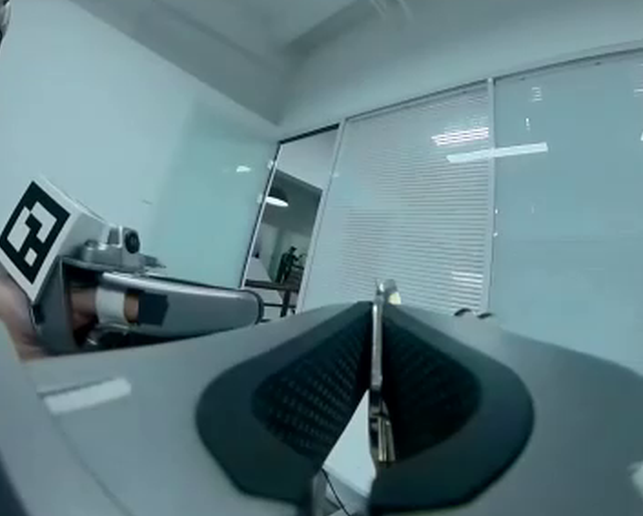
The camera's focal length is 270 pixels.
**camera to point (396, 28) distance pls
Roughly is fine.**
1.6 m

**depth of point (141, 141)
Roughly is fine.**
1.8 m

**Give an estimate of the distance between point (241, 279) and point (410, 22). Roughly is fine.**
2.5 m

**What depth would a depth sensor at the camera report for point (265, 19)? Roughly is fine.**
1.9 m

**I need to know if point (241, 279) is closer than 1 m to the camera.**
no

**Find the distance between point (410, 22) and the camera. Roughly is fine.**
1.5 m

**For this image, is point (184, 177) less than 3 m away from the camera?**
yes

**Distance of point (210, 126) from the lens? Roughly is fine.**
2.1 m

